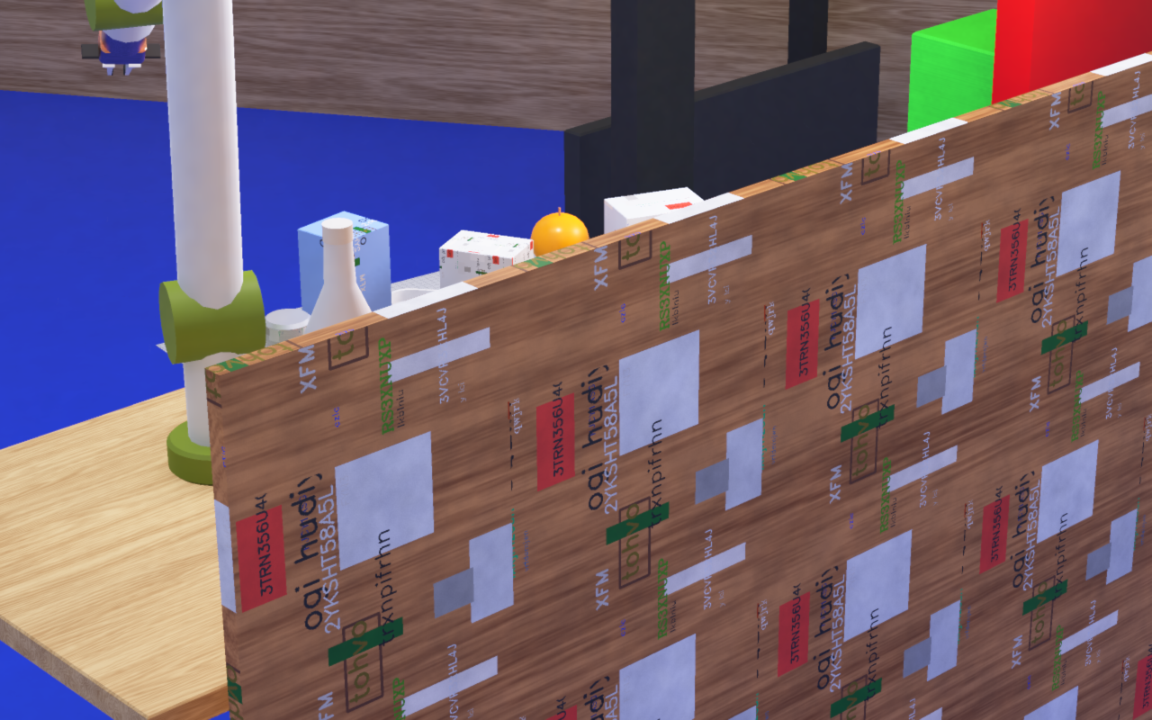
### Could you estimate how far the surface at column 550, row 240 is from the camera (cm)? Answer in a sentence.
The scene depth at the surface at column 550, row 240 is 315 centimeters.

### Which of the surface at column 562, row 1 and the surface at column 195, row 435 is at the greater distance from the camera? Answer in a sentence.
As for the surface at column 562, row 1 and the surface at column 195, row 435, the farther away is the surface at column 562, row 1.

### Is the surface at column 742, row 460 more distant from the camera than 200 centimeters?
yes

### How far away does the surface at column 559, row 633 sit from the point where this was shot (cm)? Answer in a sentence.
The estimated depth of the surface at column 559, row 633 from the camera is 230 centimeters.

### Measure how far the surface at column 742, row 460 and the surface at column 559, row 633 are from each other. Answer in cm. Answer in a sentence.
The surface at column 742, row 460 and the surface at column 559, row 633 are 25 centimeters apart.

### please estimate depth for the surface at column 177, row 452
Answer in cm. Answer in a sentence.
The range from the camera to the surface at column 177, row 452 is 263 centimeters.

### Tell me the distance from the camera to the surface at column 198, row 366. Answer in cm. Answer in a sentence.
Seen from the camera, the surface at column 198, row 366 lies at a depth of 260 centimeters.

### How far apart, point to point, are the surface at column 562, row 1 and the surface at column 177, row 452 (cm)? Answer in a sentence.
The segment joining the surface at column 562, row 1 and the surface at column 177, row 452 has a length of 314 centimeters.

